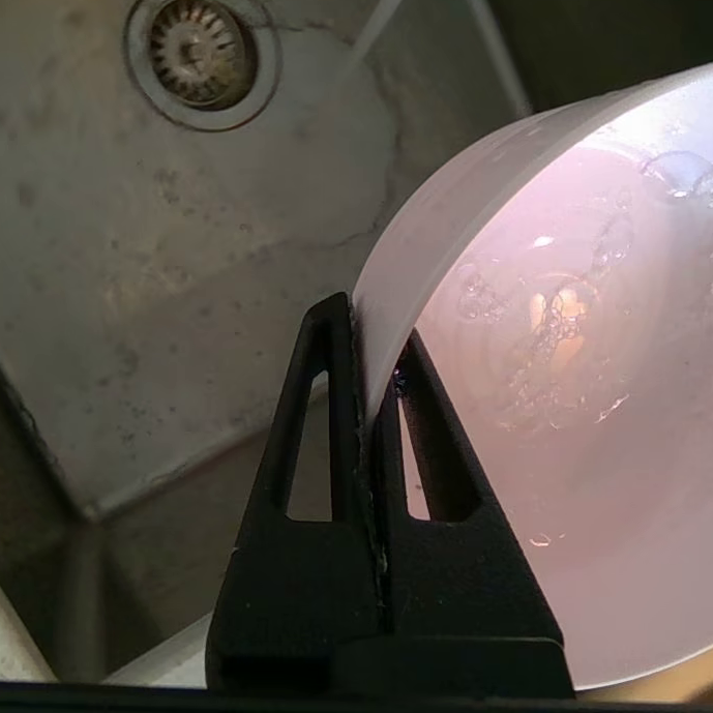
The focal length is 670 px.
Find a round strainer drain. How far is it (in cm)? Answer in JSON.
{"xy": [199, 36], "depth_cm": 50.3}
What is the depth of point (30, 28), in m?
0.468
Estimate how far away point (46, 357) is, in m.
0.473
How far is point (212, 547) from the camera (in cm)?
42.4
